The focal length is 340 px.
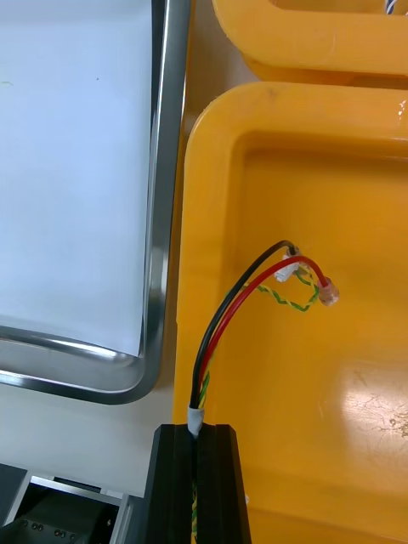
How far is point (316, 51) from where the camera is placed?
0.341 feet

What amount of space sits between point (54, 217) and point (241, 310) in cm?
13.0

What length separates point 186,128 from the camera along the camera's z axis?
181 millimetres

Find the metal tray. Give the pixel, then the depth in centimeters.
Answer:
[166, 170], 16.3 centimeters

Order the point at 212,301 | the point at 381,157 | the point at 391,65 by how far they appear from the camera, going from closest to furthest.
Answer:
the point at 391,65, the point at 212,301, the point at 381,157

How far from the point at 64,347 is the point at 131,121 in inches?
6.20

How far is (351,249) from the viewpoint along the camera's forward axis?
18.7 cm

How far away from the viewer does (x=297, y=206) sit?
0.184 metres

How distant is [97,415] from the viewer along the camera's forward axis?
0.858 feet

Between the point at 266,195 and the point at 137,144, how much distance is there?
7.6 centimetres

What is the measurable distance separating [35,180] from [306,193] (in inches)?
6.25

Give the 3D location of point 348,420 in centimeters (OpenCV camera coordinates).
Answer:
(10.1, 10.0, 22.3)

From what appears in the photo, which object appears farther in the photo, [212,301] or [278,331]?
[278,331]

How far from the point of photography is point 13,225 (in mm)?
214

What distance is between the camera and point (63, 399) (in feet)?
0.860

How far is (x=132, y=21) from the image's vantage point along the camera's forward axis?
164 millimetres

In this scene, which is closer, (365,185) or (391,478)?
(365,185)

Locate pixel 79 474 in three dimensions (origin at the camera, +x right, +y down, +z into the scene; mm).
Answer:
(-102, 177, 289)
